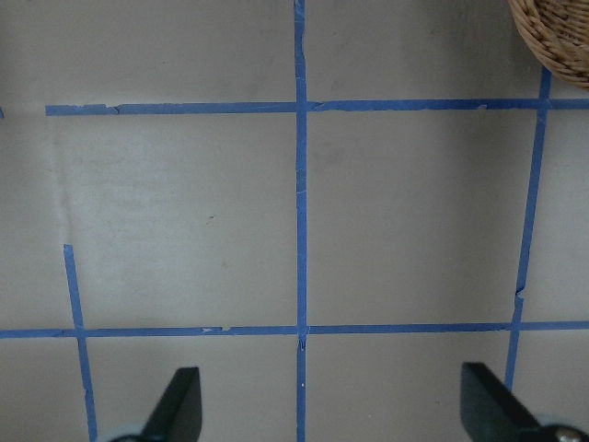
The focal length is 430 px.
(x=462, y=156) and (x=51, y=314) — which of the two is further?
(x=51, y=314)

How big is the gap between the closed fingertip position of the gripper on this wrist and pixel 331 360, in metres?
0.336

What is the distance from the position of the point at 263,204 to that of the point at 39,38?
0.857 ft

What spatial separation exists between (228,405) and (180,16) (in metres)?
0.415

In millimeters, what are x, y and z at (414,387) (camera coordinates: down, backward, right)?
(190, -490, 135)

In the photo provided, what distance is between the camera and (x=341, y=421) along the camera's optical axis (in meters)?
0.500

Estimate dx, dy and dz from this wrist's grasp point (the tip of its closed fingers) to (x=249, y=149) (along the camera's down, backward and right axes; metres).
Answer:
(-0.128, -0.263, -0.058)

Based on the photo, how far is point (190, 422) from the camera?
0.436 ft

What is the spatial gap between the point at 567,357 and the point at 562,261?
118 mm

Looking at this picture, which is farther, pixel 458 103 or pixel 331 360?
pixel 331 360

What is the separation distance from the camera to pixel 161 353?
477 millimetres

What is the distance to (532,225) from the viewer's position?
0.444 m

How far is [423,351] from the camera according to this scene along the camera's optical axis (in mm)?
479

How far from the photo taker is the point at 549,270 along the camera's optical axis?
0.457 m

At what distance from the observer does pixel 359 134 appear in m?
0.420

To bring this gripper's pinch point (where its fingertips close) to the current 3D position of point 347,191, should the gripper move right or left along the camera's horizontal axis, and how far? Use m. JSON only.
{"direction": "right", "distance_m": 0.040}

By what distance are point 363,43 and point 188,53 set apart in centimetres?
16.4

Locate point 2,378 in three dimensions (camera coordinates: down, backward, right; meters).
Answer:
(0.179, -0.484, -0.335)

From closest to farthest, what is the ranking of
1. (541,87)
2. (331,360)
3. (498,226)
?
(541,87), (498,226), (331,360)

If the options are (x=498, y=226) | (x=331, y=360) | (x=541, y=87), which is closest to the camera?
(x=541, y=87)

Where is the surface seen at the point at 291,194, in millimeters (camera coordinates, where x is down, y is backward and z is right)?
(-27, -434, -5)

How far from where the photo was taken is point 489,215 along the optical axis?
1.447 feet

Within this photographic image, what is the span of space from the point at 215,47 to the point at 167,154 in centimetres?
11.2

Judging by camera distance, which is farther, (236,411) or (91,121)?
(236,411)

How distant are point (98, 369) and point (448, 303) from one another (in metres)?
0.397

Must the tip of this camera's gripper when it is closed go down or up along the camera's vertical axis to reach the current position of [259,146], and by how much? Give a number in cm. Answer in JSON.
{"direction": "up", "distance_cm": 13.1}

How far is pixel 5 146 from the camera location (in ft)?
1.383
